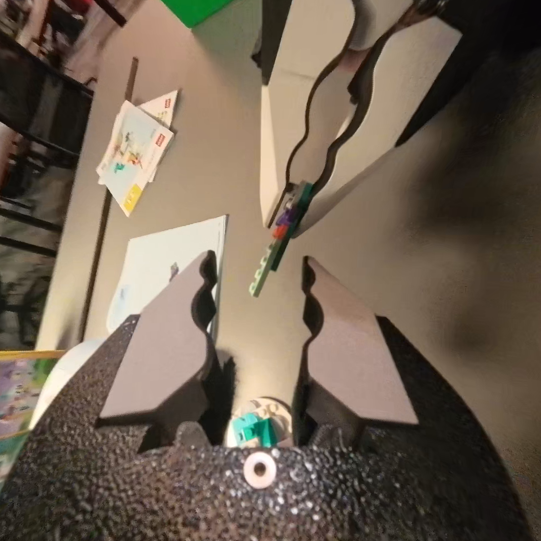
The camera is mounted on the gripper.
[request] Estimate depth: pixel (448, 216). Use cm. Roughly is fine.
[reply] 16 cm, roughly.
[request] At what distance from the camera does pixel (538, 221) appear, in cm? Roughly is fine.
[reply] About 14 cm from the camera.
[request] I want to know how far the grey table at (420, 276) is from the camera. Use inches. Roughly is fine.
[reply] Estimated at 6 in.
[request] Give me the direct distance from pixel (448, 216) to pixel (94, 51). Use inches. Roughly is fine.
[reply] ~186 in
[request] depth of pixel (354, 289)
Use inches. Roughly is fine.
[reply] I'd say 7 in.
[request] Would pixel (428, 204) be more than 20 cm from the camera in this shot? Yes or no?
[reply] no
